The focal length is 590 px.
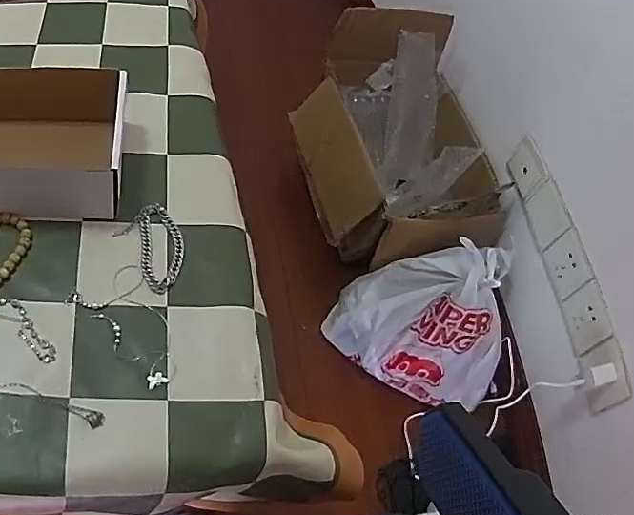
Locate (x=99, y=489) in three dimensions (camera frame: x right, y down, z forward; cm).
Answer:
(-14.8, 16.9, 37.7)

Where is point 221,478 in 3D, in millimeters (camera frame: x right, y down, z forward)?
(-64, 163, 409)

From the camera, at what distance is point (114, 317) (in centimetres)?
43.8

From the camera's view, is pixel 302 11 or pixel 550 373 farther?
pixel 302 11

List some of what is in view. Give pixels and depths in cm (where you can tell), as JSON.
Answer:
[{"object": "white plastic bag", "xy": [433, 326], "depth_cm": 81.5}, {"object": "opened cardboard carton", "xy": [395, 154], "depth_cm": 106.1}, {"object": "silver chain bracelet", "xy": [160, 247]}]

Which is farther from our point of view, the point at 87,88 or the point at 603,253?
the point at 603,253

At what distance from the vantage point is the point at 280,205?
106.8 cm

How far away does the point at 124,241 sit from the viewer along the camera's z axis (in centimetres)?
47.2

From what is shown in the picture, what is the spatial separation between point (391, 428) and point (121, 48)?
68.4 centimetres

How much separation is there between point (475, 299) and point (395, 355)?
152 mm

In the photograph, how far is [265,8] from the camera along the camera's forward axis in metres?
1.362

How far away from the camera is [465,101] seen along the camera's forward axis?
1.056 metres

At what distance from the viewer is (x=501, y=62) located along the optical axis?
93.9cm

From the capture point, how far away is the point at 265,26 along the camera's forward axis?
132.6cm

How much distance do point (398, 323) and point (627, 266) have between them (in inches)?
13.61

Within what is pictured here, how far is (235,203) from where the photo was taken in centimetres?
52.2

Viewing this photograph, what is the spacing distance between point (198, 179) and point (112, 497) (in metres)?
0.286

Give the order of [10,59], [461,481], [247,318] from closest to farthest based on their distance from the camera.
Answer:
[461,481] < [247,318] < [10,59]
